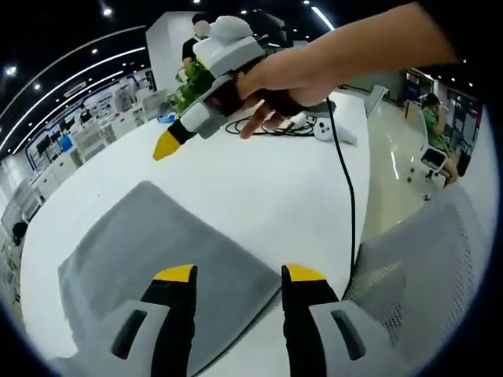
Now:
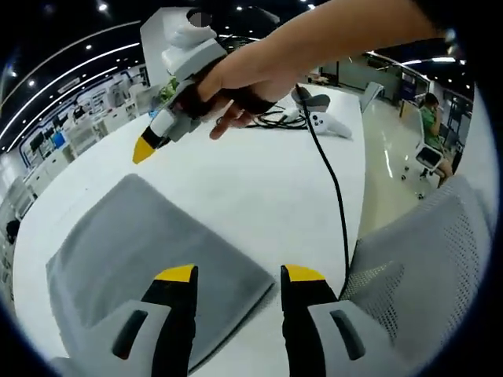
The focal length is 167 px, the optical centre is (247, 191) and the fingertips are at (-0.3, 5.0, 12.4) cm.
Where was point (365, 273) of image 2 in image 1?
[369, 276]
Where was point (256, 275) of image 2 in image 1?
[266, 278]
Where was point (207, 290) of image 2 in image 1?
[217, 292]
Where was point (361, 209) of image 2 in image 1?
[365, 213]
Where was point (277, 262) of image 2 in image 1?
[282, 263]
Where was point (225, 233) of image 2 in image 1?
[240, 239]
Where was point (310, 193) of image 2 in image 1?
[319, 198]
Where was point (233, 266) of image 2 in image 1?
[245, 270]
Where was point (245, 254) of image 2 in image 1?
[257, 258]
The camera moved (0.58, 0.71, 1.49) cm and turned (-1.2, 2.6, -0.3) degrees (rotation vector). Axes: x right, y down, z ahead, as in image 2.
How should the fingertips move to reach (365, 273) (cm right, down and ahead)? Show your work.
In image 1: (369, 276)
Lens distortion: too large to triangulate
Estimated depth ≈ 14.4 cm
Right of the camera ≈ 14.2 cm
Down from the camera ≈ 9.9 cm
Offset = (right, down, depth) − fingertips = (14.2, 9.9, 14.4) − (-0.3, 5.0, 12.4) = (14.5, 4.9, 2.0) cm
Between the fingers? no
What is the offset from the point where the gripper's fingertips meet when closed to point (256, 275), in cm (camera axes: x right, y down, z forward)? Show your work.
In image 1: (266, 278)
Lens distortion: small
Without the rotation = (266, 278) rotated by (1.2, -2.6, 0.3) degrees = (258, 273)
Parallax in x = 258 − 256 = 2 px, too small to triangulate
Estimated depth ≈ 17.2 cm
Right of the camera ≈ 1.0 cm
Down from the camera ≈ 9.5 cm
Offset = (right, down, depth) − fingertips = (1.0, 9.5, 17.2) − (-0.3, 5.0, 12.4) = (1.3, 4.5, 4.8) cm
Between the fingers? no
